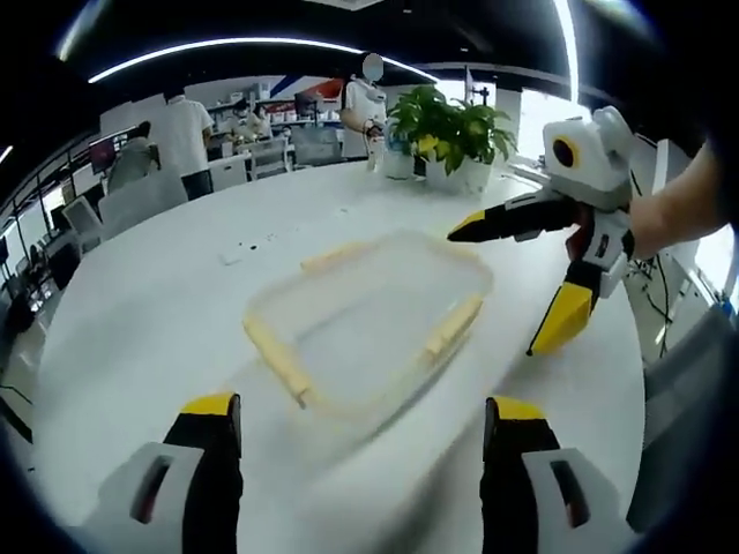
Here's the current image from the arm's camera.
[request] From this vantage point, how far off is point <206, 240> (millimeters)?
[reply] 390 millimeters
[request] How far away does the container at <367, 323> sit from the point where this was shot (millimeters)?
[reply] 234 millimeters
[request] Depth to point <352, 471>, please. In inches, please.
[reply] 4.8 inches
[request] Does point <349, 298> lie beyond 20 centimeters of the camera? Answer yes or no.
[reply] yes
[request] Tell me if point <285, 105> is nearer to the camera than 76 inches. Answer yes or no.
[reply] no
